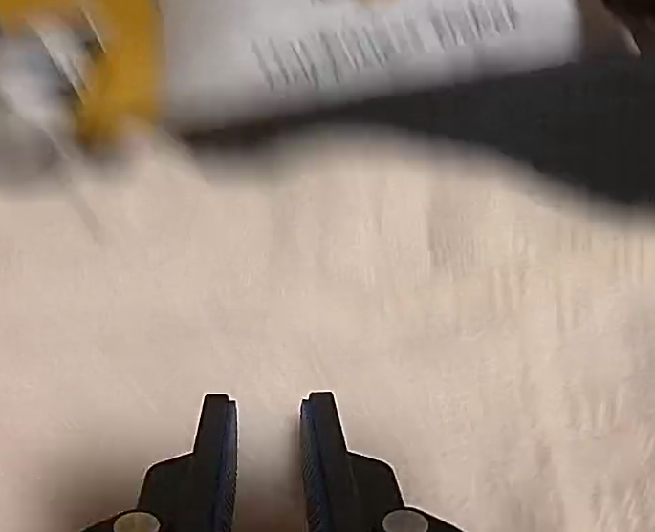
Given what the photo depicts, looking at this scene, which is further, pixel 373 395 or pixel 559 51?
pixel 559 51

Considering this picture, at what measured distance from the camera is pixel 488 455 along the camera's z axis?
0.485ft

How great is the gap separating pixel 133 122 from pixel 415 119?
1.668ft

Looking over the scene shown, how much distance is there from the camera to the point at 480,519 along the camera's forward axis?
0.136 meters

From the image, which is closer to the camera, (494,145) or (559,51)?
(494,145)

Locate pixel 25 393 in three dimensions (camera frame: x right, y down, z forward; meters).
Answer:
(-0.107, 0.046, 0.187)

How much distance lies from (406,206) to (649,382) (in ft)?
0.361

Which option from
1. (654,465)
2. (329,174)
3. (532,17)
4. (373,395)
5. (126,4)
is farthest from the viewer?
(126,4)

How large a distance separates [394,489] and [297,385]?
8.3 centimetres

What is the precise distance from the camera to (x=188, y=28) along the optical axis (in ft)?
2.056

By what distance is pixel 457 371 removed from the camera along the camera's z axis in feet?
0.550

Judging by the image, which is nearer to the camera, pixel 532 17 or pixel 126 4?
pixel 532 17

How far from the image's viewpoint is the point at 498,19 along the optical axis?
1.876 ft

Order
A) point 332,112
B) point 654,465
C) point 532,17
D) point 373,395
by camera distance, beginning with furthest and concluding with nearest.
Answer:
point 532,17 → point 332,112 → point 373,395 → point 654,465

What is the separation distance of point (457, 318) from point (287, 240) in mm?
73

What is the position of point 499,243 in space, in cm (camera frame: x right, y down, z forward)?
(6.0, -0.8, 20.0)

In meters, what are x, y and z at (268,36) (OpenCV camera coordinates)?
(-0.059, -0.244, 0.590)

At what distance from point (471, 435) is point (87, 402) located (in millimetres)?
123

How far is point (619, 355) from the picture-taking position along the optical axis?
0.158 meters

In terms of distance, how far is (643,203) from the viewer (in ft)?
0.710

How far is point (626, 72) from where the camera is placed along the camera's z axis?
0.916 feet

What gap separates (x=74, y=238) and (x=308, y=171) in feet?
0.348

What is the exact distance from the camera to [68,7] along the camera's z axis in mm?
760
